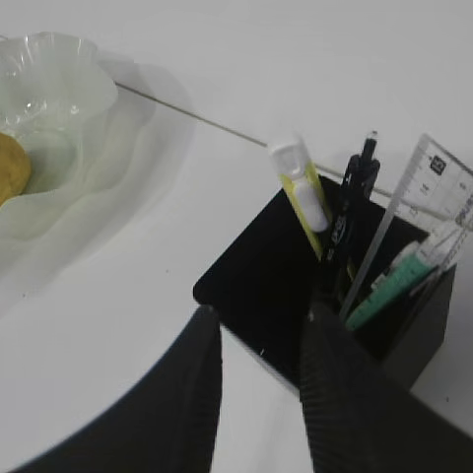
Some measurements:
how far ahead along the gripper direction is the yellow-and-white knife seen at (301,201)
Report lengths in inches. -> 3.2 in
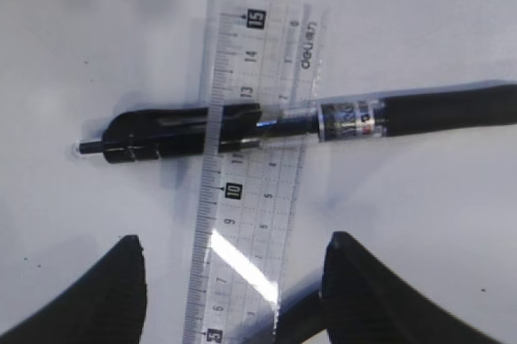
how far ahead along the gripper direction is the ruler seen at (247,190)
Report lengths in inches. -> 0.6 in
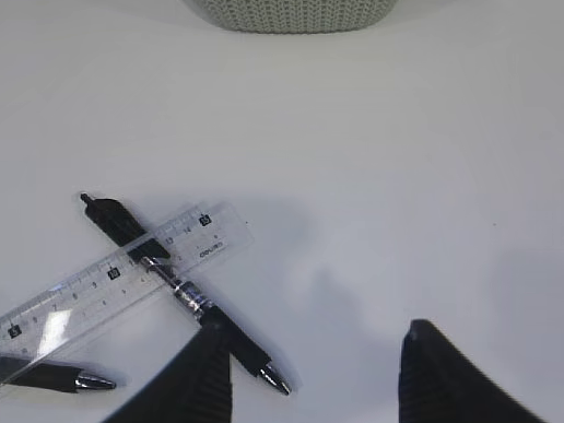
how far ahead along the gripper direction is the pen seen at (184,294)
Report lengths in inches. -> 4.8 in
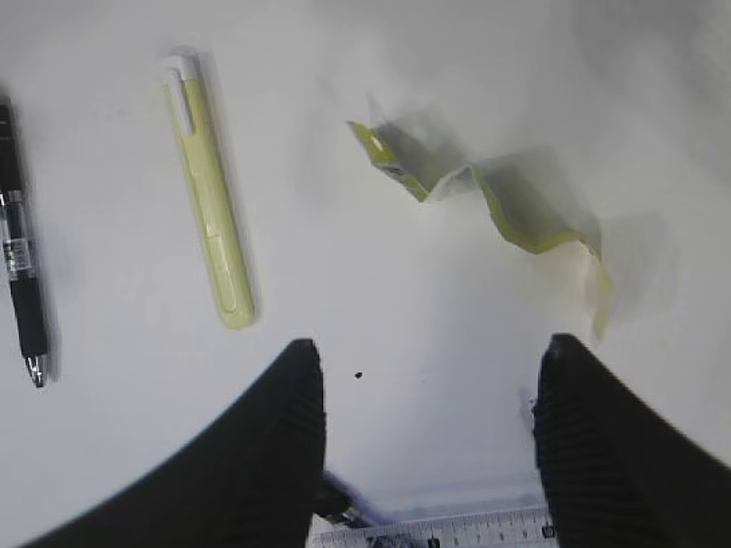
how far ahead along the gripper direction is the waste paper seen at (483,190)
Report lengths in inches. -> 6.3 in
